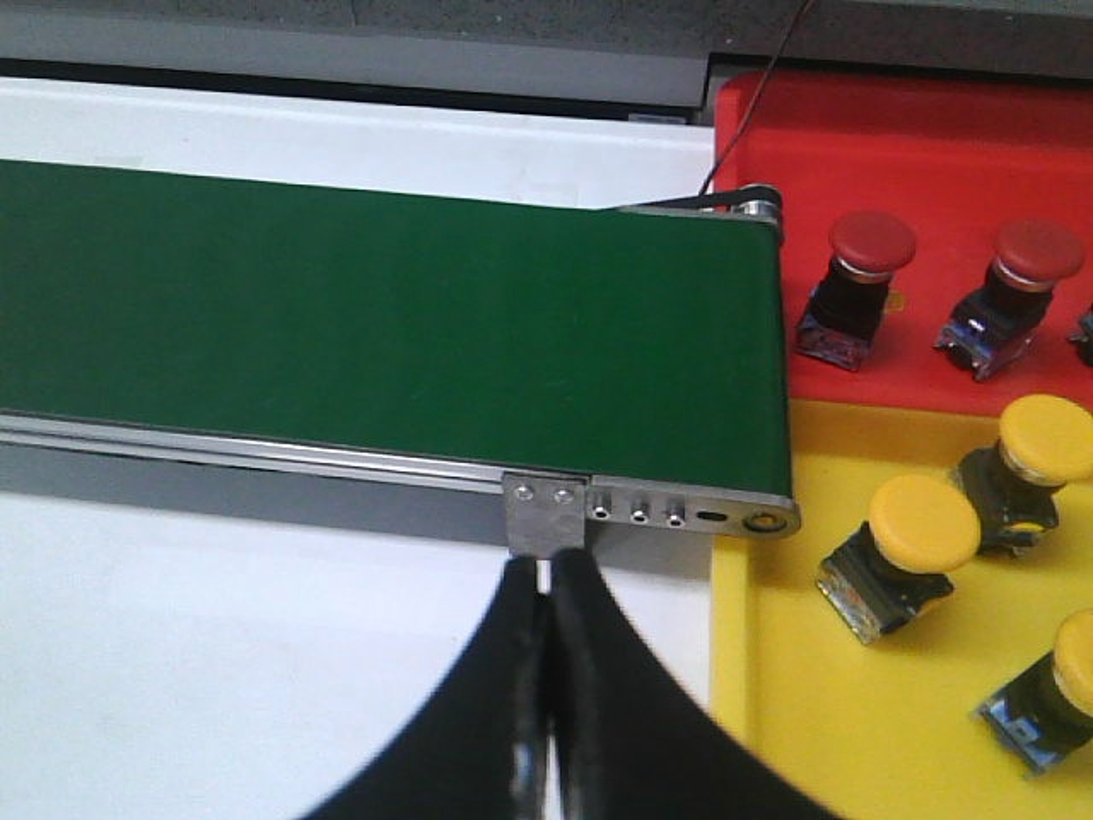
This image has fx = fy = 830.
Judging by the image, how wide do you think the red button at x=871, y=240 is?
Answer: 3.6 centimeters
